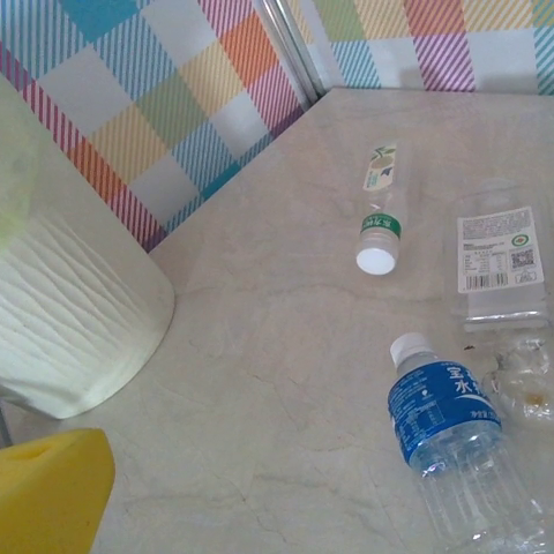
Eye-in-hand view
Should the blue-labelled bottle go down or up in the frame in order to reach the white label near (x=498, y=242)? Up.
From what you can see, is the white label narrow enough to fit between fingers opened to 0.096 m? Yes.
